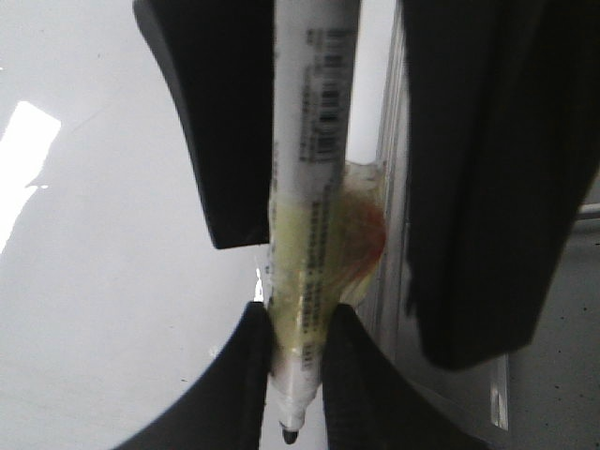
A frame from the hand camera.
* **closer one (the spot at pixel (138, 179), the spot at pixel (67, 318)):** the spot at pixel (67, 318)
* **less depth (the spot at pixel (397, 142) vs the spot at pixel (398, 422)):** the spot at pixel (398, 422)
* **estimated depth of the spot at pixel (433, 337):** 74 mm
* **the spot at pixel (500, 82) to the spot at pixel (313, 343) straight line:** 71 mm
